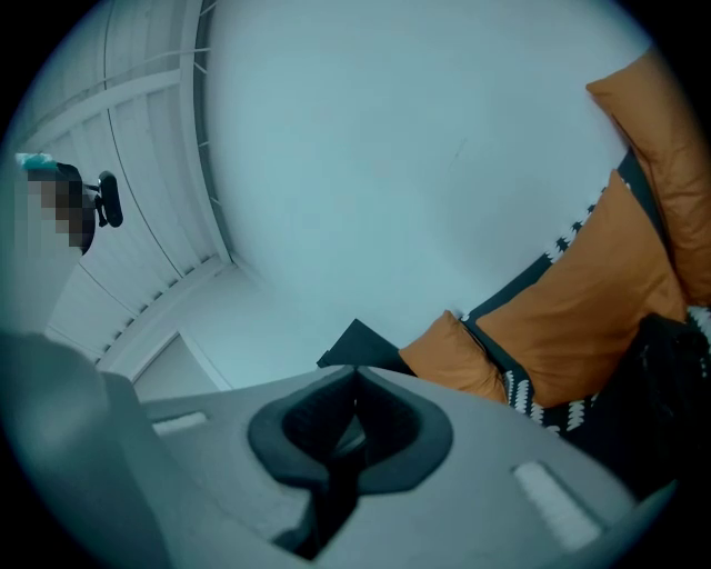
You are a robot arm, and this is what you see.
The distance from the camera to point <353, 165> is 21.3 inches.
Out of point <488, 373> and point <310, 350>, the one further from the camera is point <310, 350>.
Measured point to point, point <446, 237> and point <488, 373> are 20.8 inches apart.
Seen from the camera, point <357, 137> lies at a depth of 18.5 inches.
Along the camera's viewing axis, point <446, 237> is 20.6 inches out.
